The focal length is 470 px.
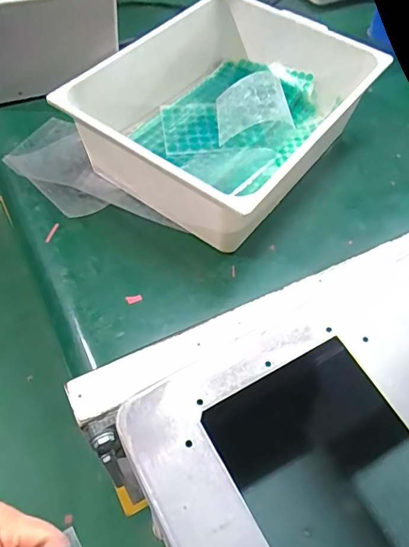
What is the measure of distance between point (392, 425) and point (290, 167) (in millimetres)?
285

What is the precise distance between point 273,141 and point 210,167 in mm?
116

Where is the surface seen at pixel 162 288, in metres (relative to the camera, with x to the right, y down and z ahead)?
(-0.048, 0.017, 0.538)

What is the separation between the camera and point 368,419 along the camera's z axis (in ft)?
1.55

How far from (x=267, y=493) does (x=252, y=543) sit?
5.61 inches

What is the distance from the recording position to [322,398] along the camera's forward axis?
0.48 metres

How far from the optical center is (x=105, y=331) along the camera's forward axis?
0.50 metres

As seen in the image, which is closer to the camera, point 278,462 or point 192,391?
point 192,391

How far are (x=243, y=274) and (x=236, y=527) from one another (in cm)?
30.2

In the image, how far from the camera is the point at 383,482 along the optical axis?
446 millimetres

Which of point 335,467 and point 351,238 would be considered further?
point 351,238

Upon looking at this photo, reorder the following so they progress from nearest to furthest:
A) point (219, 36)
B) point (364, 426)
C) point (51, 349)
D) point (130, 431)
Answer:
point (130, 431) < point (364, 426) < point (219, 36) < point (51, 349)

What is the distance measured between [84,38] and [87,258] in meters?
0.57

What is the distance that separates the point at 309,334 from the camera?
37.0 centimetres

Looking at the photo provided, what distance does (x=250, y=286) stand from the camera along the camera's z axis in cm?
54.2

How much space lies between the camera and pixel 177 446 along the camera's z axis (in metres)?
0.32

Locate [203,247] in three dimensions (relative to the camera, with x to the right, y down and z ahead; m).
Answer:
(-0.001, -0.032, 0.573)

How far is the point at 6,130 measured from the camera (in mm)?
664

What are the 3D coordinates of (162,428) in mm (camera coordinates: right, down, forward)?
(-29, 108, 325)

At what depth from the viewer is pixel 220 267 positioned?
1.820 ft

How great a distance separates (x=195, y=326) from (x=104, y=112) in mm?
314

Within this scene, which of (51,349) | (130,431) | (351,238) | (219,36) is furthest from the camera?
(51,349)

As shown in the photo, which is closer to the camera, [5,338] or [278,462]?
[278,462]
